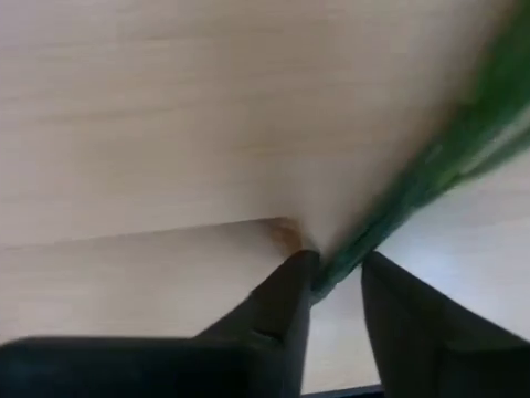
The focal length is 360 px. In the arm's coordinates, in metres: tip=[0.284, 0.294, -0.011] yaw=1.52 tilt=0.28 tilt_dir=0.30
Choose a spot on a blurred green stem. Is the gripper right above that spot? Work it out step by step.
Blurred green stem: pixel (467, 145)
Going straight down, the gripper lands at: (336, 261)
Error right in the image ~ 0.029 m
Error up in the image ~ 0.041 m
Image right, in the arm's axes = (cos(yaw), sin(yaw)) = (cos(1.52), sin(1.52)) = (0.051, 0.999)
Image up, in the arm's axes = (-sin(yaw), cos(yaw)) = (-0.999, 0.051)
Move = error right * image right + error up * image up = 0.029 * (0.051, 0.999) + 0.041 * (-0.999, 0.051) = (-0.039, 0.031) m
Target = tip + move = (0.284, 0.294) + (-0.039, 0.031) = (0.245, 0.325) m
Length of the move = sqrt((-0.039)**2 + 0.031**2) = 0.050 m
Lined up (within 0.02 m)? 0.050 >= 0.02, so no
